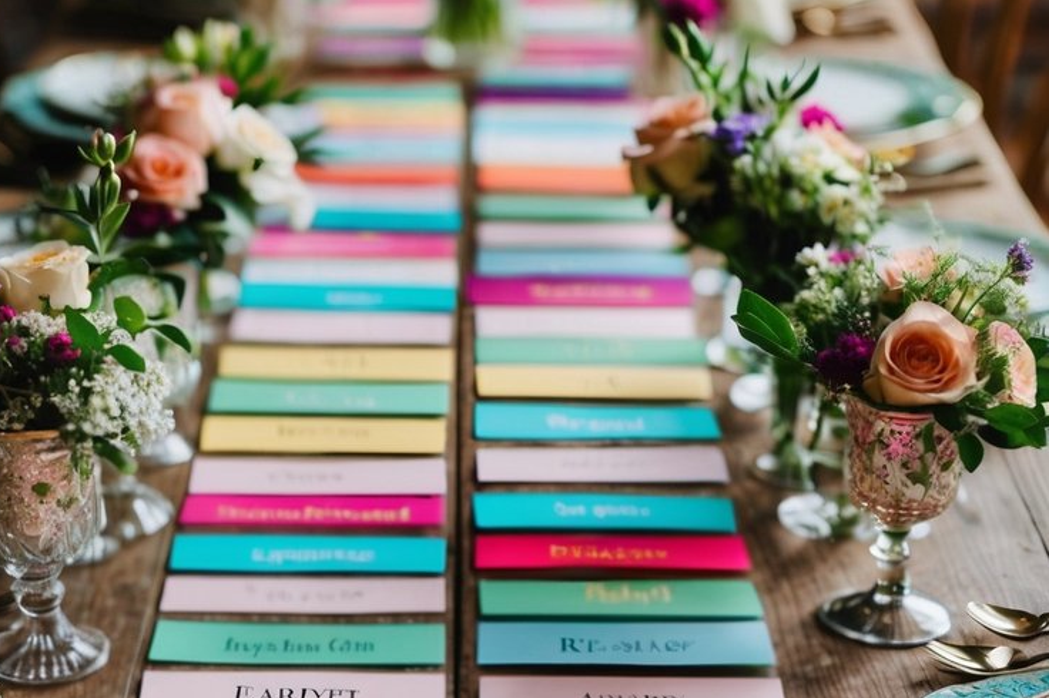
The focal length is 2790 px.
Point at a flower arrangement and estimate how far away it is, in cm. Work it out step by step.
Location: (753, 165)
Endpoints: (663, 97), (857, 245)
Size in the image = sqrt((857 - 663)^2 + (245 - 97)^2) = 244 px
Physical size ≈ 13.1 cm
Distance from the camera = focal length * physical size / size in the image = 2790 * 13.1 / 244 = 149.8 cm
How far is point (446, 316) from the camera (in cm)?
170.6
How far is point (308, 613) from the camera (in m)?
1.367
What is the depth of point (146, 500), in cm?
146.5
